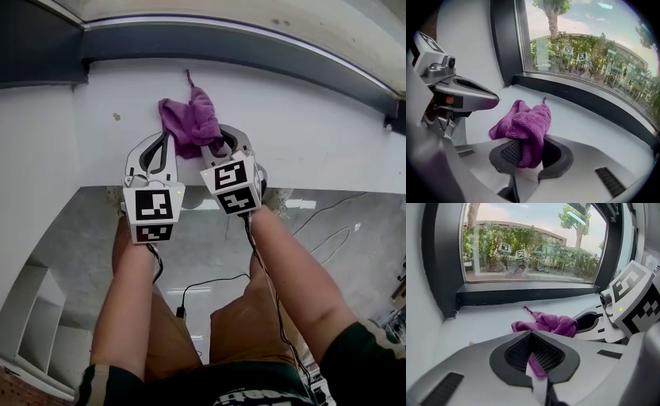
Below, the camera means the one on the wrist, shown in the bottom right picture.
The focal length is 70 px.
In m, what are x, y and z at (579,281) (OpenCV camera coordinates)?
(0.326, -0.155, 0.460)

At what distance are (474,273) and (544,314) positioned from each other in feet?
0.94

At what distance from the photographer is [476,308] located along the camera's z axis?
0.20 m

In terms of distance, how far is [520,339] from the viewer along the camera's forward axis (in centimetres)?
8.3

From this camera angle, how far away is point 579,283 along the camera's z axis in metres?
0.45

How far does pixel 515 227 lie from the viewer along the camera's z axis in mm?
178

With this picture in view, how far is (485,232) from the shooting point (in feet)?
0.50

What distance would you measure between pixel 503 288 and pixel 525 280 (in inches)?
4.53

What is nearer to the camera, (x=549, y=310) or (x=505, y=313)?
(x=505, y=313)

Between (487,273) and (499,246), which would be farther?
(487,273)

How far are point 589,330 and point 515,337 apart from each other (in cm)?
12.3

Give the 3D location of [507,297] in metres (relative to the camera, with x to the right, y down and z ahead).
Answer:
(-0.084, -0.022, 0.236)

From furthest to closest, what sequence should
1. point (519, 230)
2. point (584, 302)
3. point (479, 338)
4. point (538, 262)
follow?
1. point (584, 302)
2. point (538, 262)
3. point (519, 230)
4. point (479, 338)

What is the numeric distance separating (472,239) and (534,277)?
0.957ft

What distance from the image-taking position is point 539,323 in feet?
0.60

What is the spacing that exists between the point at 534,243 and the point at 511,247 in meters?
0.10

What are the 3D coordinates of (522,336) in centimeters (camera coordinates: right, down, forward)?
(-1.3, 4.1, 9.0)

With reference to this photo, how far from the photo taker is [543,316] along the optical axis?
189 mm

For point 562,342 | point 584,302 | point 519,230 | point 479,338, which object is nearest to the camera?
point 562,342

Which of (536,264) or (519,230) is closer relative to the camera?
(519,230)

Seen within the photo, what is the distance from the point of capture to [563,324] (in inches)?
5.34

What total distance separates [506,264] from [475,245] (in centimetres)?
13.4

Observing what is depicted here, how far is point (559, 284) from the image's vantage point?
0.34 m
